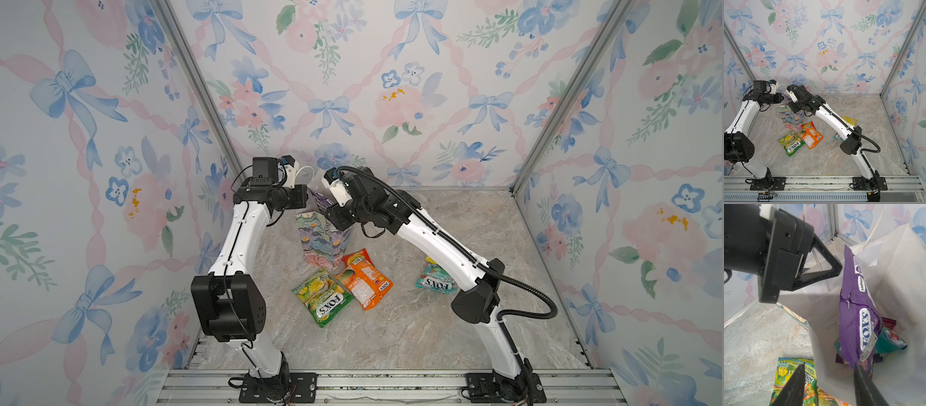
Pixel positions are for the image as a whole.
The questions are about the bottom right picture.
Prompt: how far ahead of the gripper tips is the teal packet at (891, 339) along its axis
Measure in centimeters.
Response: 10.5 centimeters

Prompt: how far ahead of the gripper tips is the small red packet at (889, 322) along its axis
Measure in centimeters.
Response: 19.0 centimeters

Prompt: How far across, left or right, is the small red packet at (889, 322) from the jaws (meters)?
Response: right by 0.158 meters

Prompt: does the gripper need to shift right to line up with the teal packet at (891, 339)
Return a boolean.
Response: true

